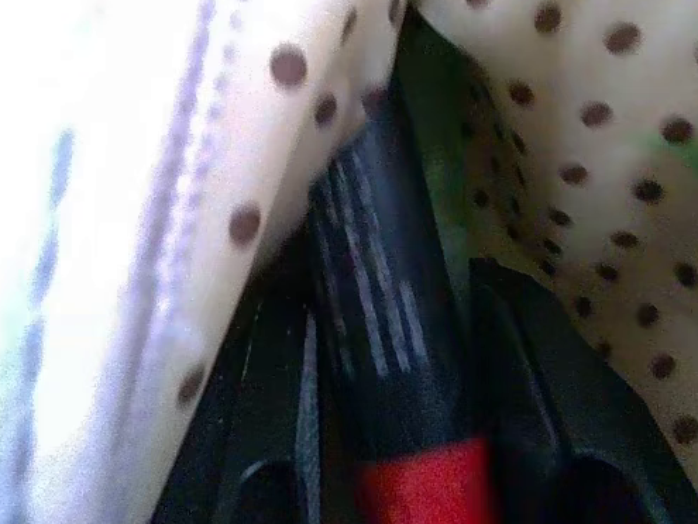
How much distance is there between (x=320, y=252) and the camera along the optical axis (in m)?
0.072

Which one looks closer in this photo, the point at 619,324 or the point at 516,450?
the point at 516,450

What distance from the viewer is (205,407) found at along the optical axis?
63 millimetres

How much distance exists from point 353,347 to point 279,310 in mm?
11

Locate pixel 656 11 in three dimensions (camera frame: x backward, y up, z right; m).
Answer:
(-0.061, 0.029, 0.036)

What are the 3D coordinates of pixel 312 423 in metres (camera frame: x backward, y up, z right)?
(-0.065, -0.019, -0.004)

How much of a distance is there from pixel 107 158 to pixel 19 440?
29 mm

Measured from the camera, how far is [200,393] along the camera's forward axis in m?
0.062

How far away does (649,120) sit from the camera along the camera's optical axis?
6.7cm

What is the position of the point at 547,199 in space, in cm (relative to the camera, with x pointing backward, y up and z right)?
(-8.4, 1.0, 3.1)

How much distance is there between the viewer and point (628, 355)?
87 millimetres

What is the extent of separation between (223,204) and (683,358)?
0.232 ft

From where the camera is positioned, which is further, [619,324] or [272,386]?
[619,324]

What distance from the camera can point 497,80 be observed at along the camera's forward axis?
0.076m

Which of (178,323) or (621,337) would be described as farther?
(621,337)

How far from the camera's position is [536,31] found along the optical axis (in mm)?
68

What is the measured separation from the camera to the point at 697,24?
6.1cm

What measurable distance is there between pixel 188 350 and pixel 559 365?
0.140 ft

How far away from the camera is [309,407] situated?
0.065 meters

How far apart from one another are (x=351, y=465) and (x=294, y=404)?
0.017 m
